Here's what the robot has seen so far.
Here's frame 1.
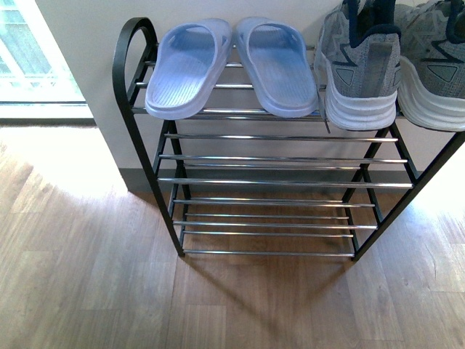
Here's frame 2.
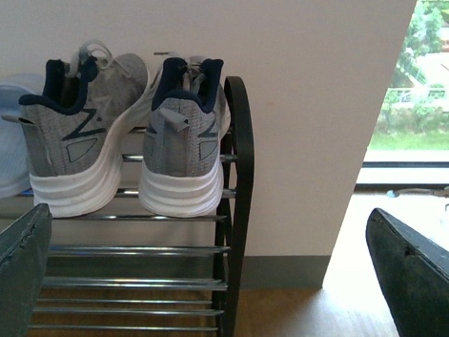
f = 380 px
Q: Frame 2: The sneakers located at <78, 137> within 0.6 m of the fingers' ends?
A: Yes
